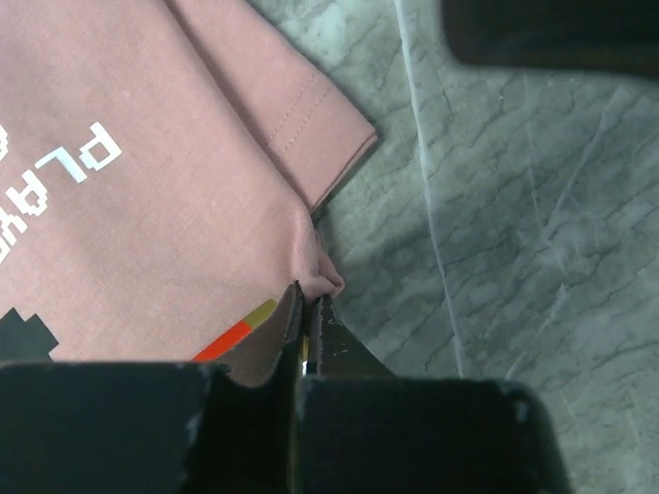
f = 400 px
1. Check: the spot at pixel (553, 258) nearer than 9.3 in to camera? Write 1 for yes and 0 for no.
1
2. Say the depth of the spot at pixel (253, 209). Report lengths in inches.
5.4 in
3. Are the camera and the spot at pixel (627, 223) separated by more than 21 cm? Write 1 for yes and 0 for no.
0
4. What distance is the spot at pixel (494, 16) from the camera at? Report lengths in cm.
12.3 cm
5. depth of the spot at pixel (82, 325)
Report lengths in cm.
14.2 cm
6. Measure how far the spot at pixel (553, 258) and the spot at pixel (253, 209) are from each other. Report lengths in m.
0.103 m
